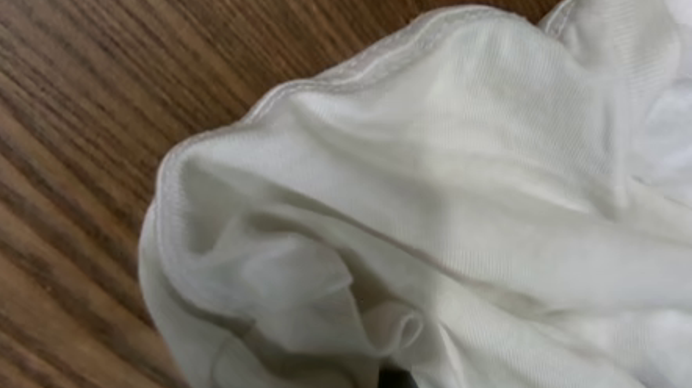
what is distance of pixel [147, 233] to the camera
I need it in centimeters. 9.3 centimeters
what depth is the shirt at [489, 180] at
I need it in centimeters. 11.1 centimeters
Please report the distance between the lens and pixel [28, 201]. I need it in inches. 3.4 inches
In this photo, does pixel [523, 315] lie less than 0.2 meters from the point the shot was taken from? yes
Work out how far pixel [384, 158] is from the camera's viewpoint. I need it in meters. 0.101 meters
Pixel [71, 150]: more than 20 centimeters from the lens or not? no
